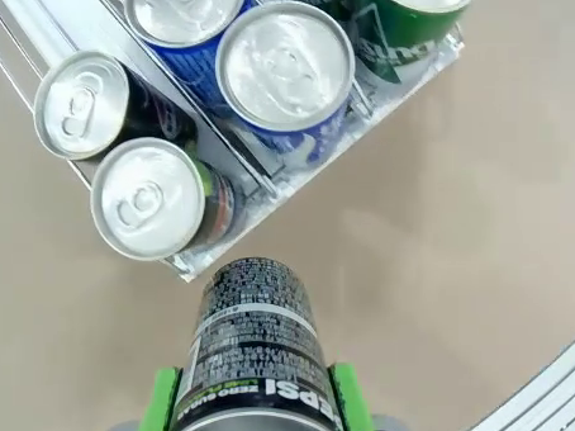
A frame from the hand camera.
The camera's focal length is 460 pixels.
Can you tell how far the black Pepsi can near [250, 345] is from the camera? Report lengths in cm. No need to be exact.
12 centimetres
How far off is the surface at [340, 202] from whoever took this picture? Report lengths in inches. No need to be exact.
12 inches
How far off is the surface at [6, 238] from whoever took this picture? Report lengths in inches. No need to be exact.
13 inches
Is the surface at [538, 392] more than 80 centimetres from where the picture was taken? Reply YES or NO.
NO
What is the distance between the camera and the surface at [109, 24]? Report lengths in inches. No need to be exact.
12 inches
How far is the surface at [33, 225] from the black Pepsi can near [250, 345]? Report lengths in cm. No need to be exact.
28 centimetres
